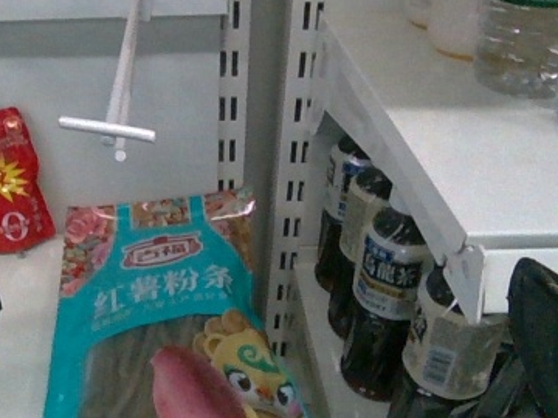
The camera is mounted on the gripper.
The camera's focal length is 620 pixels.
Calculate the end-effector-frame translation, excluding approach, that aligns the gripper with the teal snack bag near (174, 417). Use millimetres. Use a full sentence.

Pointing the fingers straight at the teal snack bag near (174, 417) calls for a shift of 21 millimetres to the left and 296 millimetres down.

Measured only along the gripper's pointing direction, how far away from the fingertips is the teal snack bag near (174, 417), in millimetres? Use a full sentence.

Depth-wise, along the approach, the teal snack bag near (174, 417) lies in front of the fingers by 201 millimetres.

